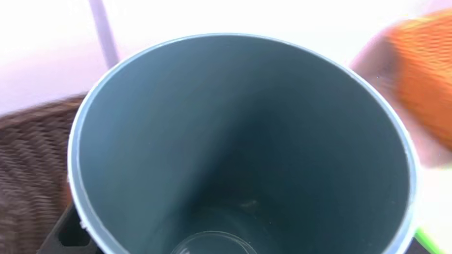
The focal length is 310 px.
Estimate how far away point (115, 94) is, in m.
0.090
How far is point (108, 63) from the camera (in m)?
0.288
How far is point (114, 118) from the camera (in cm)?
9.2
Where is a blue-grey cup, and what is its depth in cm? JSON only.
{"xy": [241, 153], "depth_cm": 13.3}
